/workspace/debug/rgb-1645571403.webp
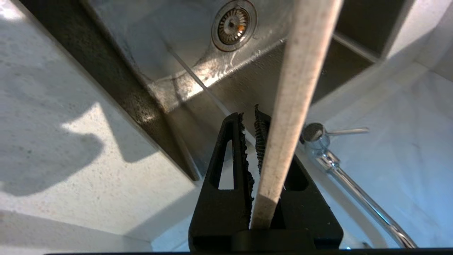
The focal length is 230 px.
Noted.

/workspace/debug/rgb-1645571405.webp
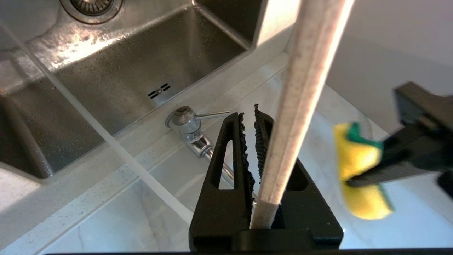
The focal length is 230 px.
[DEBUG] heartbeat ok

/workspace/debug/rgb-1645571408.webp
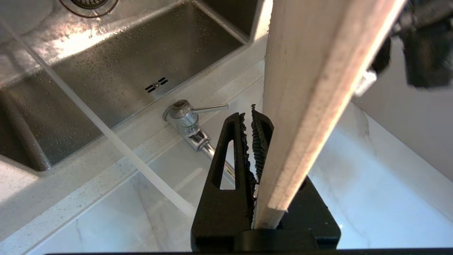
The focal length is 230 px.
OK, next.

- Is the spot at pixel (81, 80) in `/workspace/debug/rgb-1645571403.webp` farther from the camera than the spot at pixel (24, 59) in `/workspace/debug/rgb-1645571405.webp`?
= No.
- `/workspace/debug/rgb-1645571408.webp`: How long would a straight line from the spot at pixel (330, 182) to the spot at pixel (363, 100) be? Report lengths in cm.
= 28.7
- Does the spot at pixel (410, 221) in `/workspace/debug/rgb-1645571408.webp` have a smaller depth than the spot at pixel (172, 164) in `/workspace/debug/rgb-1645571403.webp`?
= No.
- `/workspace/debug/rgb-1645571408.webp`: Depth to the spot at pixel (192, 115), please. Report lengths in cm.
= 52.0
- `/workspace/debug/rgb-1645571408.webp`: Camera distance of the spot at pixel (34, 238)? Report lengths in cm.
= 41.4
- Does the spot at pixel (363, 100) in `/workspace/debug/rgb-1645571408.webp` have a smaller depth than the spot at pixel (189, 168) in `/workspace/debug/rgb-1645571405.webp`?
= No.
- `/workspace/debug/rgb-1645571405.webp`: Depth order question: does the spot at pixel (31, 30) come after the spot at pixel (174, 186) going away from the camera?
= No.
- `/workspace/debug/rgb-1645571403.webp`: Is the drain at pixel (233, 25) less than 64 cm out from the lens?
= Yes.
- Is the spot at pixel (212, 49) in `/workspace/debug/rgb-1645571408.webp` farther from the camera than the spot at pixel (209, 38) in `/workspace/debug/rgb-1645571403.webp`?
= Yes.
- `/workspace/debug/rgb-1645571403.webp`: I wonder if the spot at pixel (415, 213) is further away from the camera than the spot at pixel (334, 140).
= No.
